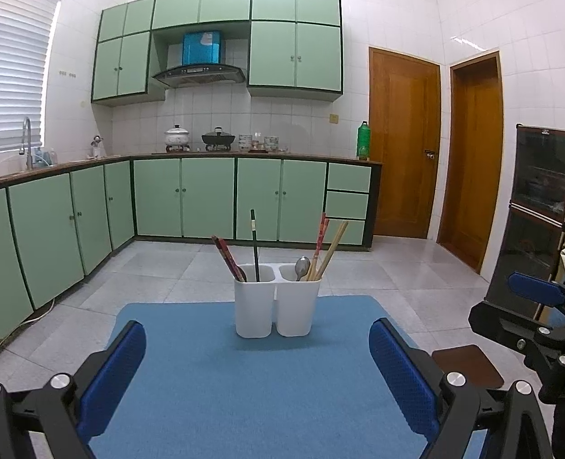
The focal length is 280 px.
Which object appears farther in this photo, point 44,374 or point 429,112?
point 429,112

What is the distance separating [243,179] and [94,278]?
134.6cm

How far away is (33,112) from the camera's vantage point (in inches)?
50.86

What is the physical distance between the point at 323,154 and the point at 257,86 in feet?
3.050

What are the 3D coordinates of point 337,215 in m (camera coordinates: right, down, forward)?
(0.452, -0.113, 2.268)

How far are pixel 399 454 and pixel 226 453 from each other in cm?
22.3

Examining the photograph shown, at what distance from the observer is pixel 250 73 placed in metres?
1.991

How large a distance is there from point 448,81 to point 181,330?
10.747 ft

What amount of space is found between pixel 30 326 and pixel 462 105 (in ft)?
13.005

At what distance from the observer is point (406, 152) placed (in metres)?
2.622

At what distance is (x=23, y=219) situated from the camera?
0.924 metres

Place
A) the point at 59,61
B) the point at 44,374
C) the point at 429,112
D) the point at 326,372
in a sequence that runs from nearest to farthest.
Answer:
the point at 326,372, the point at 44,374, the point at 59,61, the point at 429,112

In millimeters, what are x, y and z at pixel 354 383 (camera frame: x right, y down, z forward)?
(120, 241, 384)

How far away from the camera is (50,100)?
1428mm

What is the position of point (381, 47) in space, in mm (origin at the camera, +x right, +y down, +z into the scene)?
(1050, -1851, 2280)

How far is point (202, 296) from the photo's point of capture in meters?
1.525

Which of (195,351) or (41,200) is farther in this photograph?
(41,200)

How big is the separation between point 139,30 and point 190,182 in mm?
1572

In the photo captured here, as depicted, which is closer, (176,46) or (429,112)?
(176,46)

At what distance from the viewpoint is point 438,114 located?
249.3cm

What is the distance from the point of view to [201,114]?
2467 millimetres

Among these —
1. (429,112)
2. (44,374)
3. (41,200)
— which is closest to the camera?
(44,374)

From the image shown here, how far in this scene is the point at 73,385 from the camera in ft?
0.186
